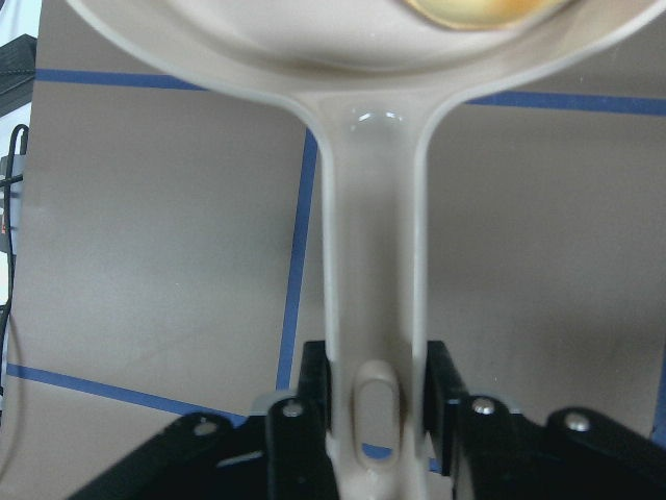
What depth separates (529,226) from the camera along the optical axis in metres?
0.298

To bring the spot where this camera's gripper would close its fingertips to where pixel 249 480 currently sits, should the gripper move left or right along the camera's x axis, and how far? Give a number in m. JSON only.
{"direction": "left", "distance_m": 0.031}

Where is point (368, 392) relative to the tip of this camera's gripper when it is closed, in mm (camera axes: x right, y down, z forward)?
(-1, 14, 19)

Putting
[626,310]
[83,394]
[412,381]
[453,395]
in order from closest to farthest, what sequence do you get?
[453,395] < [412,381] < [626,310] < [83,394]

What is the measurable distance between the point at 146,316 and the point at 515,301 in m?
0.257

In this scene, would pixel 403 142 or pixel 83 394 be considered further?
pixel 83 394

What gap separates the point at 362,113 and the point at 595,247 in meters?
0.198

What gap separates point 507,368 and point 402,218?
0.184 metres

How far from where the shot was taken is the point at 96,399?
36.7 centimetres

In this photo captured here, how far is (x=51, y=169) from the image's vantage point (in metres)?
0.373

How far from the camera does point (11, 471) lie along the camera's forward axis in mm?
385

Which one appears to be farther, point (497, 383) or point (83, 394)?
point (83, 394)

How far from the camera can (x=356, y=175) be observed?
16.2 centimetres

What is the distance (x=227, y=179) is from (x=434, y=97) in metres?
0.212

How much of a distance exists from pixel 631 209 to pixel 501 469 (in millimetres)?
258

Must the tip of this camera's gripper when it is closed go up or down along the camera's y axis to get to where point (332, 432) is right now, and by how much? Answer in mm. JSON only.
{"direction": "down", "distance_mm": 19}

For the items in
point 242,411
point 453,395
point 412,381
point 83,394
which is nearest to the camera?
point 453,395

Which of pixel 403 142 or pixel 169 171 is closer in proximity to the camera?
pixel 403 142

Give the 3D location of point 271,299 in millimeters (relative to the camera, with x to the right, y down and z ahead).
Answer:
(-48, 35, 335)

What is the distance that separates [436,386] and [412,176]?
6.8 centimetres

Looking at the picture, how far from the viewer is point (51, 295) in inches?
14.75

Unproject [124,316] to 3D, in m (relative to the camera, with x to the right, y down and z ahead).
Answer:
(-0.161, 0.050, 0.361)

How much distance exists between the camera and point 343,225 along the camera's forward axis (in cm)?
16.2

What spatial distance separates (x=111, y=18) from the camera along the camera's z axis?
15.8cm

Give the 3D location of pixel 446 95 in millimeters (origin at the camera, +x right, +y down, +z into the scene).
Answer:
(35, -51, 160)

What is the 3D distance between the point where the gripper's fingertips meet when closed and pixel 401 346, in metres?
0.011

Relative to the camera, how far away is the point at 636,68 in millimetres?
284
